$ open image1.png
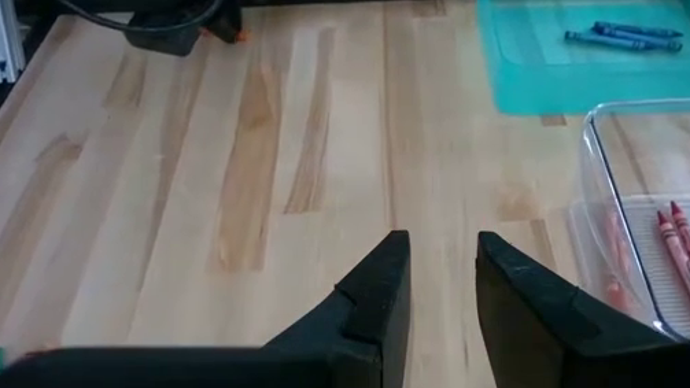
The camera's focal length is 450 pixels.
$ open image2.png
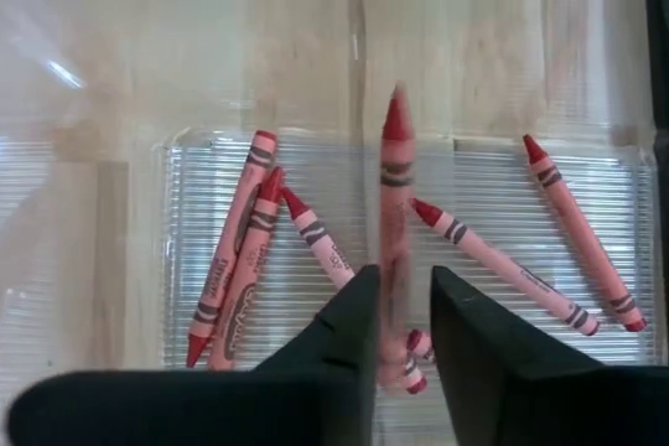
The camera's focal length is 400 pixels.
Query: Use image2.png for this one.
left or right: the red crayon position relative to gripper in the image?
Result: right
